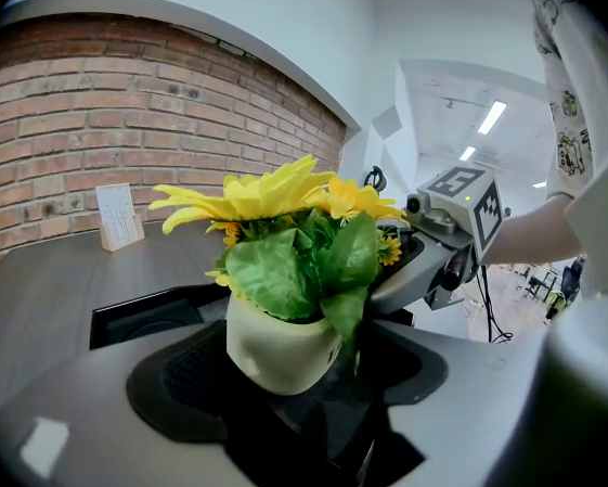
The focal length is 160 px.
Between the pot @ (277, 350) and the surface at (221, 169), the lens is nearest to the pot @ (277, 350).
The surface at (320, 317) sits 7.7 cm from the camera.
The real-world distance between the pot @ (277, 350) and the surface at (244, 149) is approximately 71.4 cm.
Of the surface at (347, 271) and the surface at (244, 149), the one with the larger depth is the surface at (244, 149).
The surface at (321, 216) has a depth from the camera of 8.9 cm.
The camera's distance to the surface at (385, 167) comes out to 221.0 cm.
